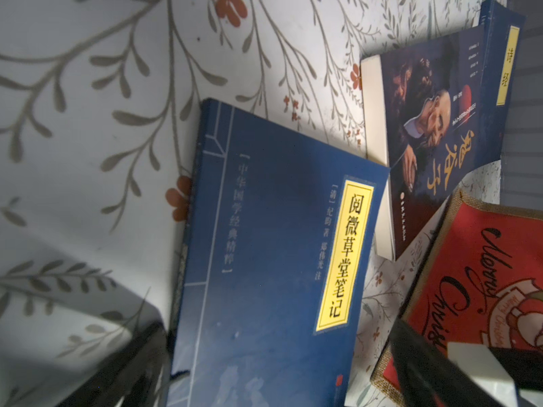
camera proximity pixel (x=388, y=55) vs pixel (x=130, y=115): Pixel (x=130, y=115)
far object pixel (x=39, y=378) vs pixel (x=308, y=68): Pixel (x=308, y=68)
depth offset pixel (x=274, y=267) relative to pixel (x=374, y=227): -4.2 cm
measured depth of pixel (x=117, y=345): 8.7 cm
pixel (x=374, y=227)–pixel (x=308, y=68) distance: 10.1 cm
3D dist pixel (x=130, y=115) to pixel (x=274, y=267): 8.1 cm
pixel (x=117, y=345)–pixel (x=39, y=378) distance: 2.1 cm
